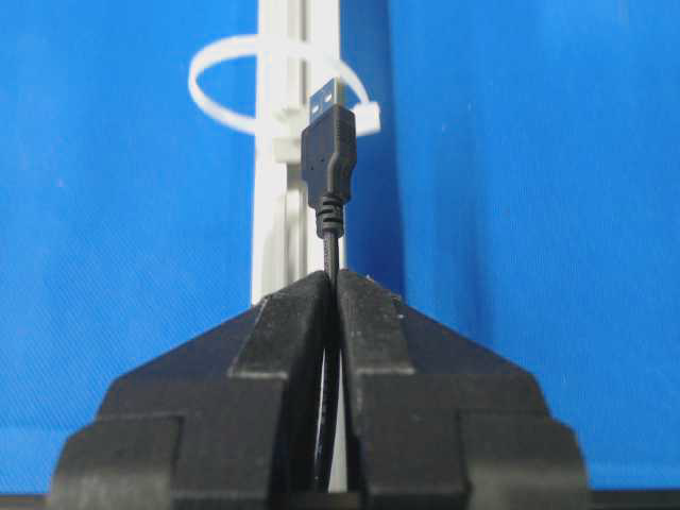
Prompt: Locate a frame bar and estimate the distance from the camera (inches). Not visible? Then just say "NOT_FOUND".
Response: (274,227), 8.6 inches

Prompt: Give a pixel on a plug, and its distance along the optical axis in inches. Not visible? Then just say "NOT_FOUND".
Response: (327,159), 6.2 inches

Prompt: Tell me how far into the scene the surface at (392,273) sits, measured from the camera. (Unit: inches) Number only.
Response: 9.5

